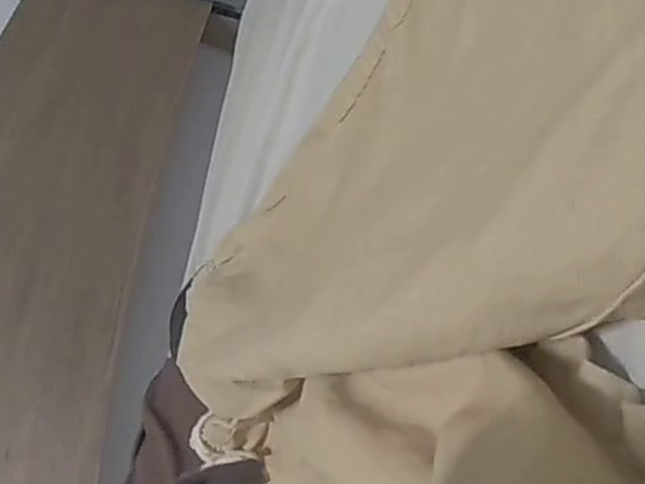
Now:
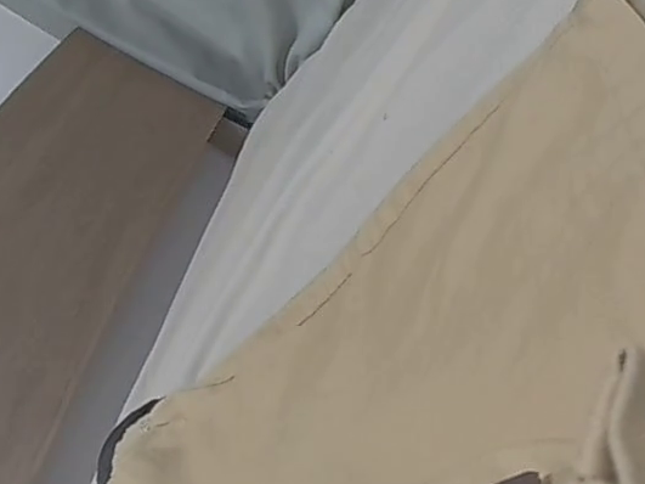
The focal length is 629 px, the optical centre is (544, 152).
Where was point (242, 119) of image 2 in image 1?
[230, 10]
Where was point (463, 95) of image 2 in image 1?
out of view
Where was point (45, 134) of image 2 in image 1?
[43, 66]
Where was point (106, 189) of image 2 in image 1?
[114, 103]
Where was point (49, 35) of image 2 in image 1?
out of view
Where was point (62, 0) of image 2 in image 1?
out of view
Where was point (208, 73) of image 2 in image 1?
out of view
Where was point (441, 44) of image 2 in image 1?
out of view
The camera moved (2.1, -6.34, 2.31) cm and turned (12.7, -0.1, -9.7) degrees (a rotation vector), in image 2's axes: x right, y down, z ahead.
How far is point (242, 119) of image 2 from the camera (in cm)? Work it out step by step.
Match in image 1: (230, 10)
Lens distortion: too large to triangulate
Depth by eye ≈ 135.7 cm
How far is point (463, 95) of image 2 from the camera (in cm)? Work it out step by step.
Match in image 1: out of view, so can't triangulate
Depth by eye ≈ 35.7 cm
